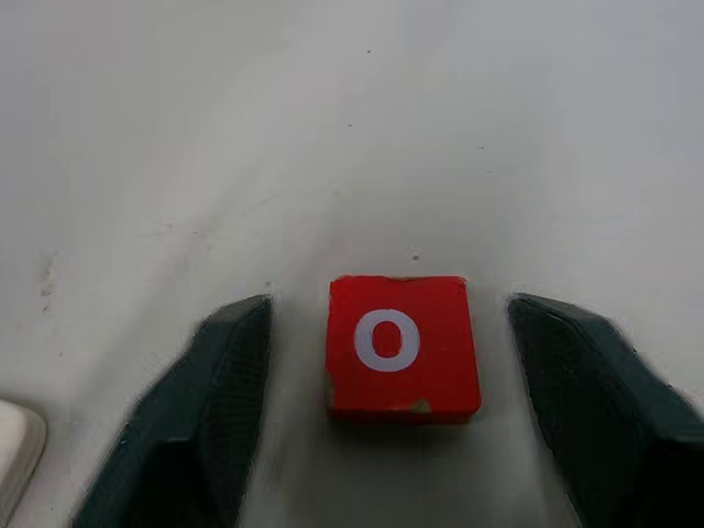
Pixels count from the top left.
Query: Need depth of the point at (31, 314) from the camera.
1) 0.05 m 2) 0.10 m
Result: 2
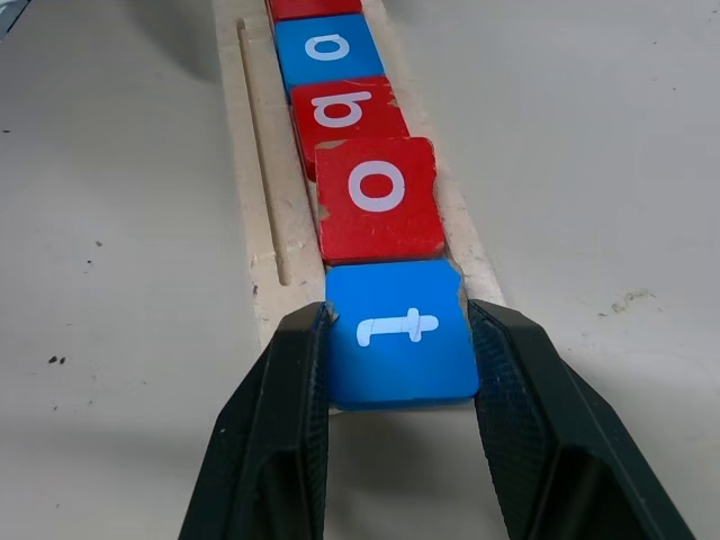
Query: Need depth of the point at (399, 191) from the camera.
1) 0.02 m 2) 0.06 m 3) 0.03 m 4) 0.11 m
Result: 4
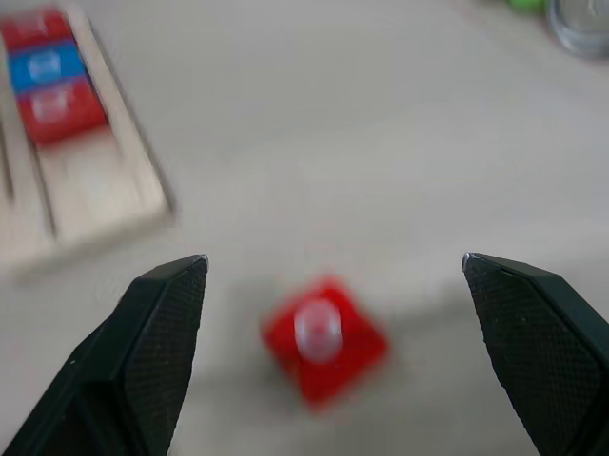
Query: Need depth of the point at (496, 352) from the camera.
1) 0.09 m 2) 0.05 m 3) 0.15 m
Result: 1
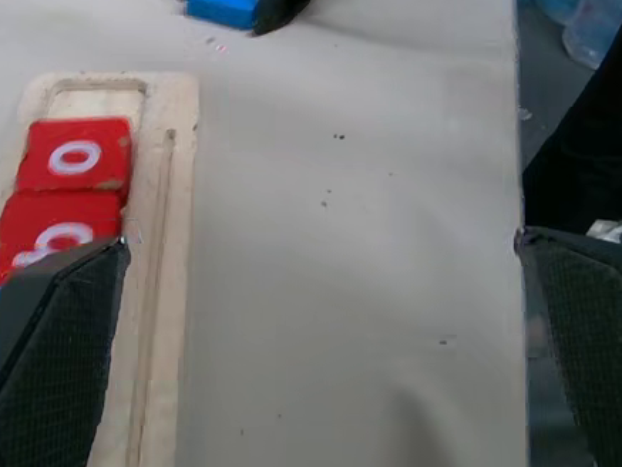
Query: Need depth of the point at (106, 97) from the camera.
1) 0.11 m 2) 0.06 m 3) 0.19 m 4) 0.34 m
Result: 3
